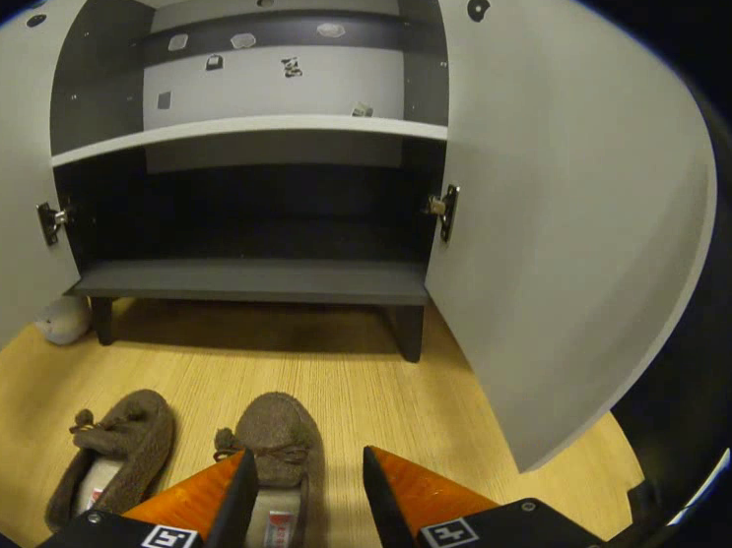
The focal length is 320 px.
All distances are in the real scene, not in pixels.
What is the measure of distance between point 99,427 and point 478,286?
385mm

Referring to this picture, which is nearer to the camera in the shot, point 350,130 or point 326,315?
point 350,130

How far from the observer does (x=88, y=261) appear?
33.3 centimetres

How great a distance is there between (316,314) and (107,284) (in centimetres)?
33.6

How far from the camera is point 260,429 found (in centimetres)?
22.9

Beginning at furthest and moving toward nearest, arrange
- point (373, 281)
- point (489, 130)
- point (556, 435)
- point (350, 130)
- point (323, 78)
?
1. point (323, 78)
2. point (373, 281)
3. point (350, 130)
4. point (489, 130)
5. point (556, 435)

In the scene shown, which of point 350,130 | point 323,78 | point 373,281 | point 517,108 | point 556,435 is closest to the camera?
point 556,435

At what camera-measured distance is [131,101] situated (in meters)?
0.385

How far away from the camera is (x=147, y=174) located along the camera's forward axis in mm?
494

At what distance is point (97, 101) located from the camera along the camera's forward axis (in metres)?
0.288

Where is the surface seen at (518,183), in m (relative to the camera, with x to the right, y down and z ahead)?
(0.112, -0.075, 0.199)

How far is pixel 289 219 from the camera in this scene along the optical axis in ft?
1.910

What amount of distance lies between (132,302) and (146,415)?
36.2 centimetres

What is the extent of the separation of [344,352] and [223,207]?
0.412 m

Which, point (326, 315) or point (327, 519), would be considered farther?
point (326, 315)

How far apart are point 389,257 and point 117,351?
0.451 meters

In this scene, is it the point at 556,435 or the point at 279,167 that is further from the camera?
the point at 279,167

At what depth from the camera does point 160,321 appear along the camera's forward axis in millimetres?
443

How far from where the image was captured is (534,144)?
173 millimetres

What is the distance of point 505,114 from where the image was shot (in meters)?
0.195

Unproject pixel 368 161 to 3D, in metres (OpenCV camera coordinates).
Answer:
(0.014, -0.250, 0.584)

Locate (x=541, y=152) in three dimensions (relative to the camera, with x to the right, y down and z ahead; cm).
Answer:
(11.8, -9.1, 16.8)

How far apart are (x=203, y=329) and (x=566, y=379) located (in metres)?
0.482
